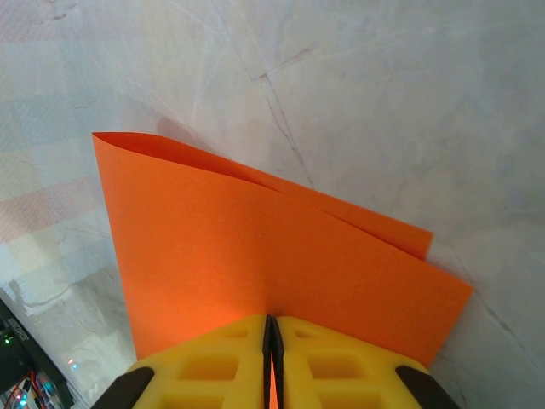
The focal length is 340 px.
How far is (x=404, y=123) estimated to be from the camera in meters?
0.053

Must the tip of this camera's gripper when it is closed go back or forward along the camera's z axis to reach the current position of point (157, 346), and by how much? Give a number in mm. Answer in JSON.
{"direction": "forward", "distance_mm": 46}

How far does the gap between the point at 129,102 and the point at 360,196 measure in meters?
0.072

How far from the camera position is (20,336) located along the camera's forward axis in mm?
397

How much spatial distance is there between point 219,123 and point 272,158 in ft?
0.053

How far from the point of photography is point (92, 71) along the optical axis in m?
0.103

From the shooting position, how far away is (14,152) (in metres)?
0.178

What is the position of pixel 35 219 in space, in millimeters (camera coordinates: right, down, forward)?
(-141, 8, 201)

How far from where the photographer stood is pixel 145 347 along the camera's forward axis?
14.6cm

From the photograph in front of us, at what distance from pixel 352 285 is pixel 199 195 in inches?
1.70

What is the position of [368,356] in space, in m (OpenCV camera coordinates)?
(0.020, 0.030, 0.066)

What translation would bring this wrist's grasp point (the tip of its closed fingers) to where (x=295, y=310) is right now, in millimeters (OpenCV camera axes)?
(5, -9, -10)

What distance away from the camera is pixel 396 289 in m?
0.064

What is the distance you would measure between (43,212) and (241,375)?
0.177 metres

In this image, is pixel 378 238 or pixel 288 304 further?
pixel 288 304

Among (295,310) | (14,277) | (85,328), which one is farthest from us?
(14,277)

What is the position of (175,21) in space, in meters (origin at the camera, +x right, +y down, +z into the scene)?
(-0.021, -0.041, 0.074)

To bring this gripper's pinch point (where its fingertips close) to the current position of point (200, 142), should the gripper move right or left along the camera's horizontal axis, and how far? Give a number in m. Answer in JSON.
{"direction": "left", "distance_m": 0.019}

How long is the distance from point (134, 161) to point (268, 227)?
45mm

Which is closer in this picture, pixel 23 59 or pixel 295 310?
pixel 295 310

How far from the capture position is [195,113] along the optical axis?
81mm

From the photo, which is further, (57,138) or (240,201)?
(57,138)

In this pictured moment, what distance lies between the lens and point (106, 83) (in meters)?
0.100

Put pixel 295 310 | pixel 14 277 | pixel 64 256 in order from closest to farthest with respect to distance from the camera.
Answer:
pixel 295 310 → pixel 64 256 → pixel 14 277

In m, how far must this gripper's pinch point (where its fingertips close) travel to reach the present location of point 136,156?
0.062

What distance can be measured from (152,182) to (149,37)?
1.46 inches

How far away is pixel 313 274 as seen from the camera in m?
0.075
